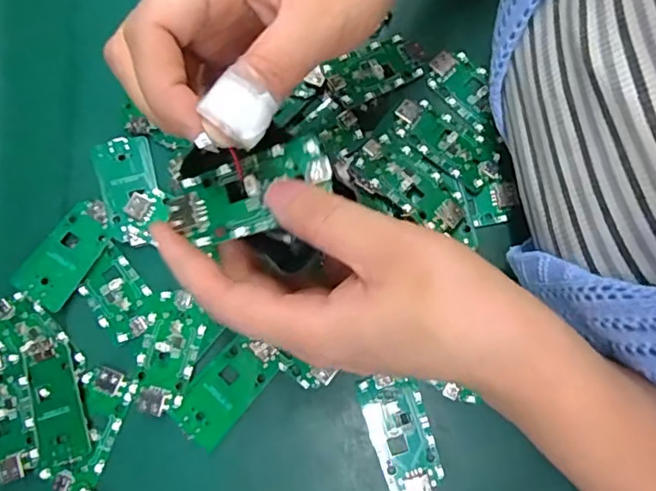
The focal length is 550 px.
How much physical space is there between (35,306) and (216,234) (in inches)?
5.95

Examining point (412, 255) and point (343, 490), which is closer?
point (412, 255)

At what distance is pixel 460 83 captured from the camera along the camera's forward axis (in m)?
0.32

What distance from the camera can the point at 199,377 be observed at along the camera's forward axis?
28.9 centimetres

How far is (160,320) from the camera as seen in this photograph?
11.62 inches

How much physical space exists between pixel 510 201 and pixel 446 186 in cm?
3.7

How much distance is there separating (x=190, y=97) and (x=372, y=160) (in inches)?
5.24

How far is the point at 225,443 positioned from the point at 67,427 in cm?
8.2

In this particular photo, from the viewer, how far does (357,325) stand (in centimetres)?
17.6

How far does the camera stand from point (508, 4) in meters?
0.25

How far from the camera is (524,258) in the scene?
250 mm

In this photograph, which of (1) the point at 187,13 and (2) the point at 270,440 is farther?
(2) the point at 270,440

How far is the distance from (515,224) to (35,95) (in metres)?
0.29

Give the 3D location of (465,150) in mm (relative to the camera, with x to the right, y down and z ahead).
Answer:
(77, -53, 308)

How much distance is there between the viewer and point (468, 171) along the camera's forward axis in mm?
305

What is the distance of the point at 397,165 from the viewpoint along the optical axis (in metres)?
0.30

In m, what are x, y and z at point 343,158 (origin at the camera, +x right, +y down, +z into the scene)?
(0.009, -0.048, 0.300)

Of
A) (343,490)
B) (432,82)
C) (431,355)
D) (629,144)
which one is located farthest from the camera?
(432,82)

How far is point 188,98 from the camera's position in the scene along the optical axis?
185 millimetres

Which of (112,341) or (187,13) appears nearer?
(187,13)

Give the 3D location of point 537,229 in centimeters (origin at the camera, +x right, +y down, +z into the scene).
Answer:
(9.9, -0.7, 25.7)

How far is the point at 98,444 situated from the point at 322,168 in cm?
19.3

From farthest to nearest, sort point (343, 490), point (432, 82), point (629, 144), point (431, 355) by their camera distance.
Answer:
point (432, 82)
point (343, 490)
point (629, 144)
point (431, 355)
